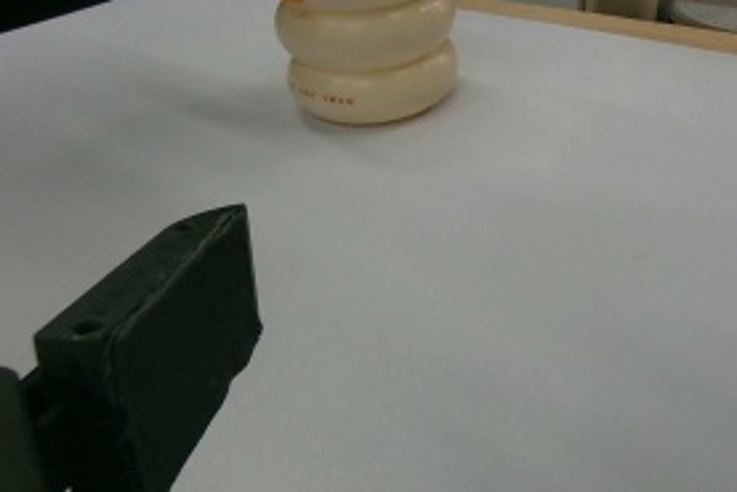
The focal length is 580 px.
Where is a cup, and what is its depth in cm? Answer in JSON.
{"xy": [363, 17], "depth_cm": 29.3}
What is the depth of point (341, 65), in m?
0.30
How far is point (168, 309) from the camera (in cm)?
6.9
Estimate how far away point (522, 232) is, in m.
0.24
